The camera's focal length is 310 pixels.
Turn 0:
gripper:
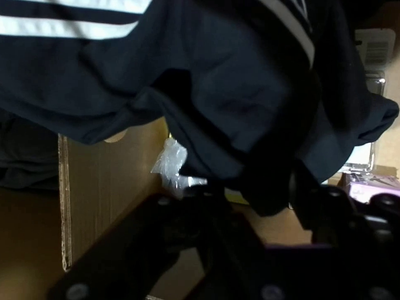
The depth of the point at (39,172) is 340 millimetres.
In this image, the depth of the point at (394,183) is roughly 368 millimetres.
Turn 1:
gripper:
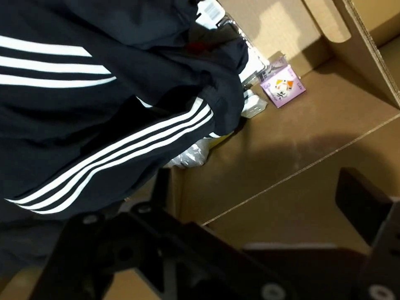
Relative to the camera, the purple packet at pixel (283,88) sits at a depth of 567 millimetres.
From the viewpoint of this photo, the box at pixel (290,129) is 523 millimetres away.
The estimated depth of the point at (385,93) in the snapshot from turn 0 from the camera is 371 millimetres.
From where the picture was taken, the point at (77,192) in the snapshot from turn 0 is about 256 millimetres away.
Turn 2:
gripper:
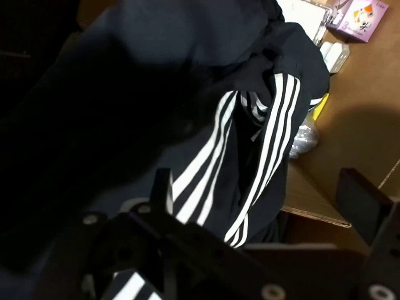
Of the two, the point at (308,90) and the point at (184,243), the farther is the point at (308,90).
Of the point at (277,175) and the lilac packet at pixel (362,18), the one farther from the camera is the lilac packet at pixel (362,18).
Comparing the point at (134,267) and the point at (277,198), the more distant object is the point at (277,198).
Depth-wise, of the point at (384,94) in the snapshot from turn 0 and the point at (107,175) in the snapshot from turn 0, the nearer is the point at (107,175) in the snapshot from turn 0.
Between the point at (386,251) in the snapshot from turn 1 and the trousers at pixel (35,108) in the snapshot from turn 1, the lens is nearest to the point at (386,251) in the snapshot from turn 1.
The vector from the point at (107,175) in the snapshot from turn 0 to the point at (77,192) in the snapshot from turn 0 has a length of 44 millimetres.
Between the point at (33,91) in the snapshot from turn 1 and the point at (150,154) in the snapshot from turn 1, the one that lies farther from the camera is the point at (150,154) in the snapshot from turn 1.
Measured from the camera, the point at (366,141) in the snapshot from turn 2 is 454 millimetres away.
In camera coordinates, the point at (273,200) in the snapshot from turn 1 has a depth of 486 millimetres.
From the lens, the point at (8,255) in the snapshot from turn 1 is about 643 millimetres away.
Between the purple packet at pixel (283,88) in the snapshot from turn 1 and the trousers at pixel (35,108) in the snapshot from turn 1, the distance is 411 millimetres.
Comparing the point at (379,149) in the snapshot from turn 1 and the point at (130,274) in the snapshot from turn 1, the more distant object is the point at (130,274) in the snapshot from turn 1.
